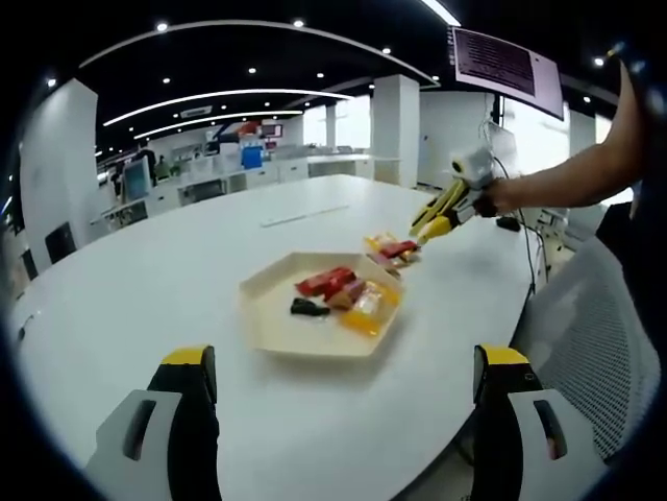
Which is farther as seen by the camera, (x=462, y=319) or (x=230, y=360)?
(x=462, y=319)

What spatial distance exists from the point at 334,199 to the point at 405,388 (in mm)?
707

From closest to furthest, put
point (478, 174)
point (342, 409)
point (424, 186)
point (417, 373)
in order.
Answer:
point (342, 409), point (417, 373), point (478, 174), point (424, 186)

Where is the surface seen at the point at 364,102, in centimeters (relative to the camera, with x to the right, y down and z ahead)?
(60.1, -406.7, 491.2)

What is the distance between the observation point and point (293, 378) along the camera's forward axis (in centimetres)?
19.3

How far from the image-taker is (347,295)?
0.27 meters

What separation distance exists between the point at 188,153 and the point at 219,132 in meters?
1.19

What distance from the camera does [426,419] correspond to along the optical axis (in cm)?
14.7

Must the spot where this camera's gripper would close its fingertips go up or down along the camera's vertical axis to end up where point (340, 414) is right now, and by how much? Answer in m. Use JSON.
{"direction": "down", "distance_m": 0.093}

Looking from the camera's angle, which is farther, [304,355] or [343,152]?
[343,152]

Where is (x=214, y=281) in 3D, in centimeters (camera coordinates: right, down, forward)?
(-22.4, 4.8, 33.8)

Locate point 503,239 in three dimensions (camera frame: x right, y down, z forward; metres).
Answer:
(0.457, -0.041, 0.498)

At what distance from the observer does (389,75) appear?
3.49 m

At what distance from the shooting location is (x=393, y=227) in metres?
0.56

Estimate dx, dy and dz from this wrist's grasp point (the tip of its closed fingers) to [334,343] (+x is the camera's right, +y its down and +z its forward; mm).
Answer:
(-6, 48, 104)

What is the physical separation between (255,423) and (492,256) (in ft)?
1.71

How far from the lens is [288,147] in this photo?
3923 millimetres

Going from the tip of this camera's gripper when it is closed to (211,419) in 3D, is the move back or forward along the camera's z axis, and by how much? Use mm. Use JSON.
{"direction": "back", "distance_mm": 72}

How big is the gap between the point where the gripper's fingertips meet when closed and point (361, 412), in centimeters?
10.0

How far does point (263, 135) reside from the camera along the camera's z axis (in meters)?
4.55

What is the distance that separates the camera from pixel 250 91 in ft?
12.92

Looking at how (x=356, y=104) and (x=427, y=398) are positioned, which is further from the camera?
(x=356, y=104)

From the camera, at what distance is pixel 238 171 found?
2133 millimetres

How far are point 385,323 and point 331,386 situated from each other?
0.315 feet

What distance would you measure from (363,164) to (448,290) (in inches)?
124.88

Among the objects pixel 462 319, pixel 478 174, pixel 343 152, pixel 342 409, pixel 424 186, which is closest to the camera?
pixel 342 409

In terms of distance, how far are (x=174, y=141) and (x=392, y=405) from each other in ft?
25.88
